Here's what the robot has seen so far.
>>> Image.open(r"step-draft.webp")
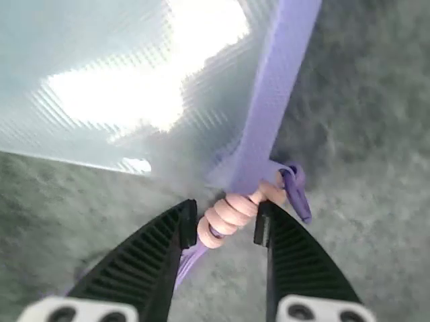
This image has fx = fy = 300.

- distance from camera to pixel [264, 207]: 122 millimeters
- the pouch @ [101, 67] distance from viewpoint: 108 millimeters
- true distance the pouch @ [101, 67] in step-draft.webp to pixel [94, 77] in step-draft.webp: 5 millimeters
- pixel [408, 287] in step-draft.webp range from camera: 152 millimeters
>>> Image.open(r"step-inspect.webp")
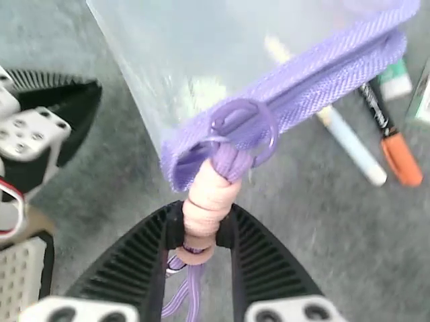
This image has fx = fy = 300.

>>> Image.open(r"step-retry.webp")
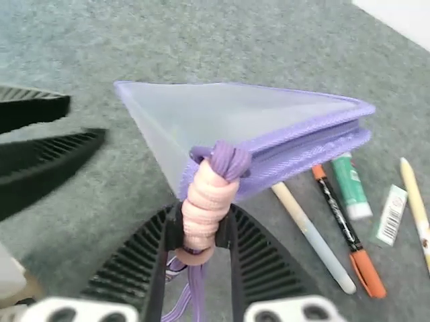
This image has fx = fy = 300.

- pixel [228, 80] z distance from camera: 353 millimeters
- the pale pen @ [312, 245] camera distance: 280 millimeters
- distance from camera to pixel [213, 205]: 115 millimeters
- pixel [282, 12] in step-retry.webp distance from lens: 405 millimeters
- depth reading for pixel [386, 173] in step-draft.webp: 125 millimeters
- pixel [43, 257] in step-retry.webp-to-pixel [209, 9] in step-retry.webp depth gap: 134 millimeters
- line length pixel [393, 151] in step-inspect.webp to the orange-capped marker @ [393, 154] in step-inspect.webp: 2 millimeters
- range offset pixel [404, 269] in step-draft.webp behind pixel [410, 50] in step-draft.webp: 41 millimeters
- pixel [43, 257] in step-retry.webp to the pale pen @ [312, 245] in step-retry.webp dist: 238 millimeters
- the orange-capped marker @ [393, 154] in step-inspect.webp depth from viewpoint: 234 millimeters
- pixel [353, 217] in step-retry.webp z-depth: 285 millimeters
